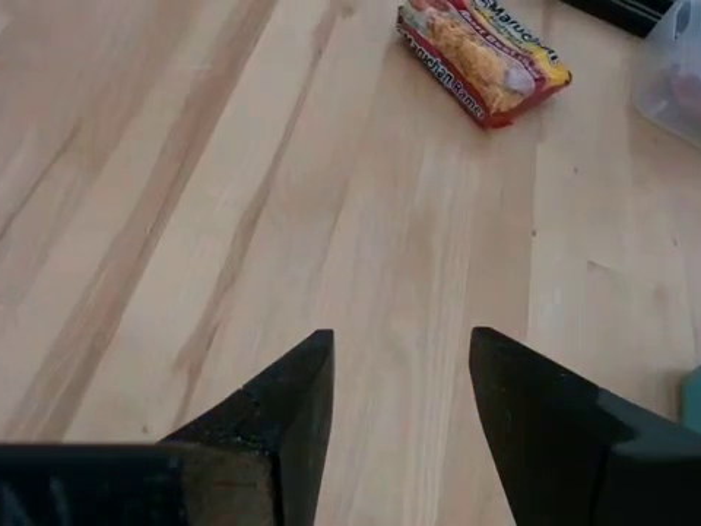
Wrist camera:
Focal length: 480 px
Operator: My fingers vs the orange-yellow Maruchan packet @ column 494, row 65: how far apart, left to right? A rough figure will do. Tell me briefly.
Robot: 91 mm to the right.
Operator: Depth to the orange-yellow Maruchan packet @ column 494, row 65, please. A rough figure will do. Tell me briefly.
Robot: Estimated at 349 mm.
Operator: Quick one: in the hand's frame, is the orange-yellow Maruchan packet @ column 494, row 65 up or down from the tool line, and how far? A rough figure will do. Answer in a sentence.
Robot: I'd say 72 mm up.
